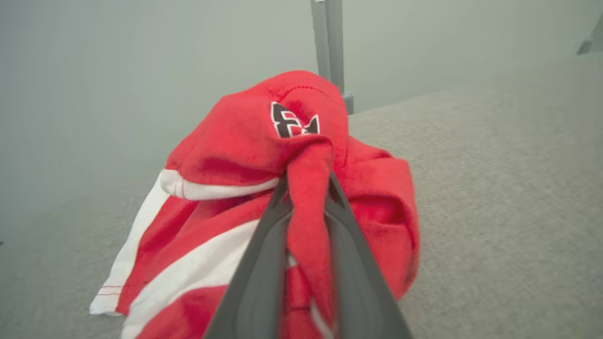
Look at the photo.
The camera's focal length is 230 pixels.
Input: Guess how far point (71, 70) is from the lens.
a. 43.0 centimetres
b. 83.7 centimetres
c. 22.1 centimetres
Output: a
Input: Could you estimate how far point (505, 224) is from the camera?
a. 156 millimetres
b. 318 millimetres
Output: a
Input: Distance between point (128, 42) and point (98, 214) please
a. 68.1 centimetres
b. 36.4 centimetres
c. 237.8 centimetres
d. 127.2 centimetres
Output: b
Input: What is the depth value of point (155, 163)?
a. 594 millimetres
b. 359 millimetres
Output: a
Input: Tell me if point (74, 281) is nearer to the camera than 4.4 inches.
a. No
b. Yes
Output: a
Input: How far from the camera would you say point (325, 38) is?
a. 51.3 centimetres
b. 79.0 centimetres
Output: a
